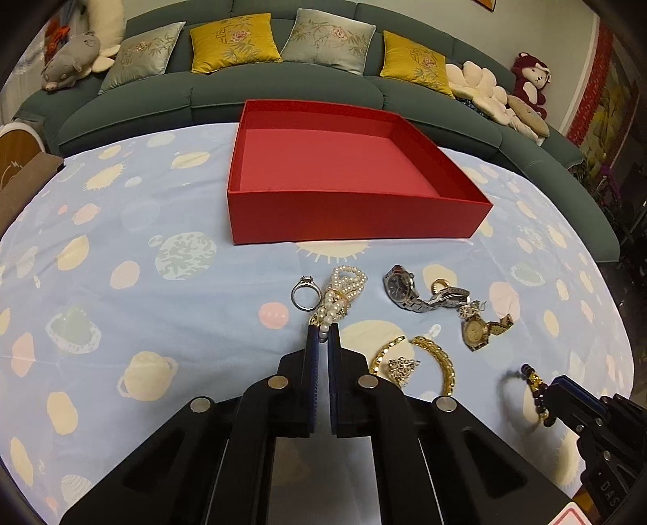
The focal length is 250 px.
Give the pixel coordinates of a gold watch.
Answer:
(479, 329)

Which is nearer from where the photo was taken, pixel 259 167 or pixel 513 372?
pixel 513 372

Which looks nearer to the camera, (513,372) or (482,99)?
(513,372)

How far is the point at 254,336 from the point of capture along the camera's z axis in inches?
5.68

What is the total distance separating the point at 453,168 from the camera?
0.810 ft

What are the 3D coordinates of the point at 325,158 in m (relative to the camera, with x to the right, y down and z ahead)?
(0.001, -0.140, 0.287)

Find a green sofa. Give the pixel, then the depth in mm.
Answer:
[324, 81], 722 mm

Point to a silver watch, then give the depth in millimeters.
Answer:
(400, 285), 173 millimeters

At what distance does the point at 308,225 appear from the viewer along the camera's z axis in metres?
0.182

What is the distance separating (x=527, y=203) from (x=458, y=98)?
1.082 meters

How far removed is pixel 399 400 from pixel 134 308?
0.559ft

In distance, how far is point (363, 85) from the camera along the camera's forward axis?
2.510ft

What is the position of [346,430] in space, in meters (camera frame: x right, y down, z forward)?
(0.007, 0.049, 0.066)

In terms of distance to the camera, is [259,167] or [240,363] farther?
[259,167]

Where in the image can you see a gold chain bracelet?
[421, 364]

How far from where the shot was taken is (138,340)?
0.408 ft

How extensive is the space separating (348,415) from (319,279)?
11.6 centimetres

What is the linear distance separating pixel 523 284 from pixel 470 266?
0.083 meters

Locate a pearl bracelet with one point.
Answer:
[342,293]

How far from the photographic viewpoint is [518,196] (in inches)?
14.39

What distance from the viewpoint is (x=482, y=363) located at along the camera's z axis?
0.503ft

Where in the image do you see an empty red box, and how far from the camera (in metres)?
(344, 194), 0.164 metres

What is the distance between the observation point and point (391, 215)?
0.190 m
